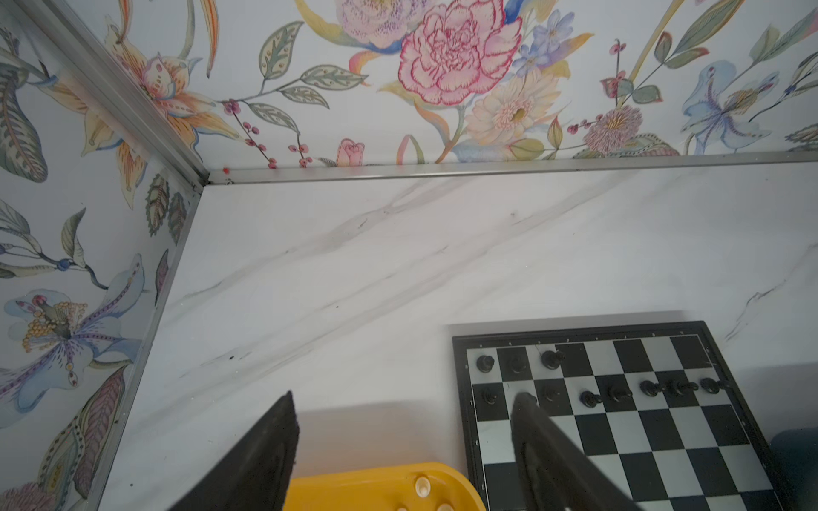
| TCP-closest the yellow tray near <376, 488> or the board near <683, 453> | yellow tray |
